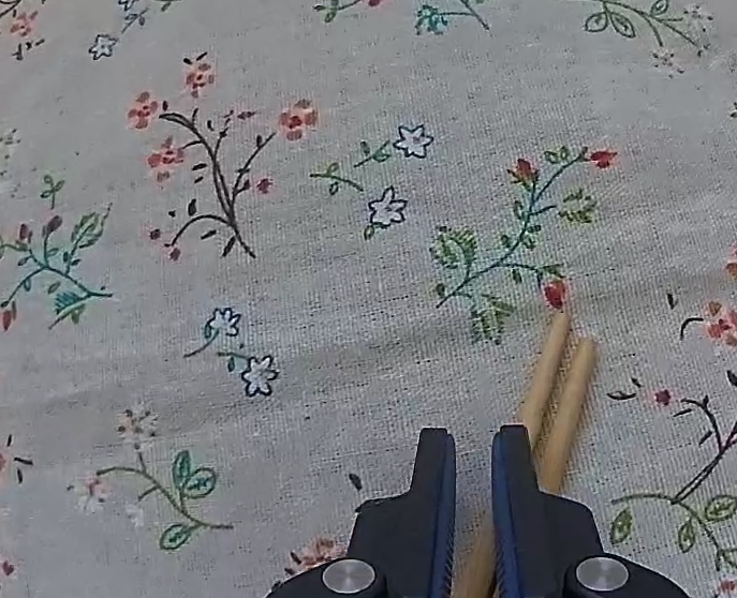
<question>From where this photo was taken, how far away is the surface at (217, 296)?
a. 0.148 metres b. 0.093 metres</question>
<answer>a</answer>
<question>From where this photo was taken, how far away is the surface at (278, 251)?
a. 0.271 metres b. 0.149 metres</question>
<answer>b</answer>
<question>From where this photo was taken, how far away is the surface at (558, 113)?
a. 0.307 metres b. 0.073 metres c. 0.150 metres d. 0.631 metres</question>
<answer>c</answer>
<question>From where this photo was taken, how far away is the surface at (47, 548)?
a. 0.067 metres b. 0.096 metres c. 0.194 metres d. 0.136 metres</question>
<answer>d</answer>
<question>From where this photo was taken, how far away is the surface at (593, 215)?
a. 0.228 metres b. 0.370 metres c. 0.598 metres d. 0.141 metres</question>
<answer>d</answer>
